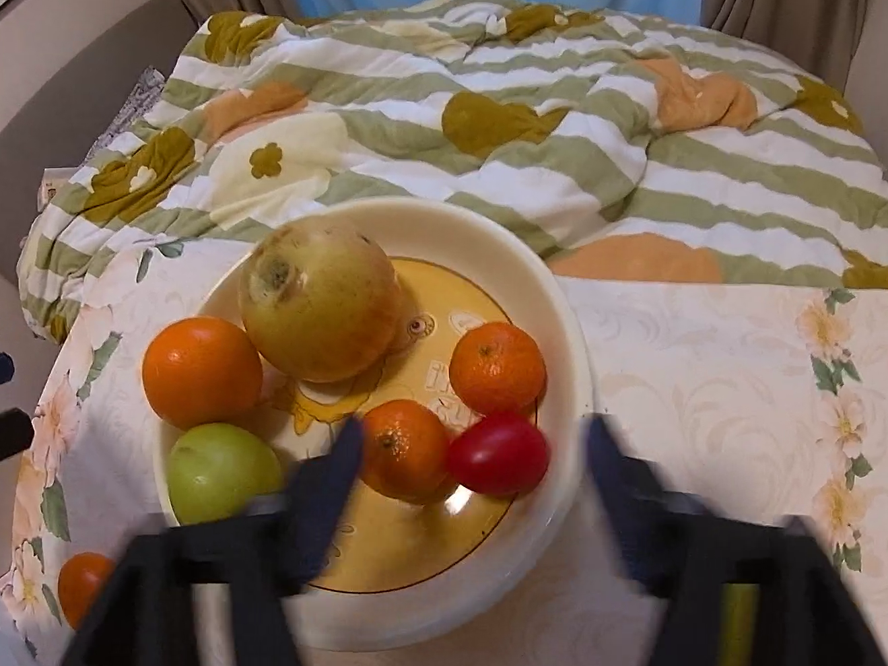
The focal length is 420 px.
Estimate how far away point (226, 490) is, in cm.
12.0
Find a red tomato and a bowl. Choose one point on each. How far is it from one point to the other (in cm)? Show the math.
Red tomato: pixel (500, 454), depth: about 13.2 cm
Bowl: pixel (540, 309), depth: about 16.4 cm
Gap across the image: about 5.2 cm
Depth gap = 16.4 - 13.2 = 3.2 cm
Total distance = sqrt(gap across the image^2 + depth gap^2) = sqrt(5.2^2 + 3.2^2) = 6.1 cm
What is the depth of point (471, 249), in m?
0.191
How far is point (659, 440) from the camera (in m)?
0.156
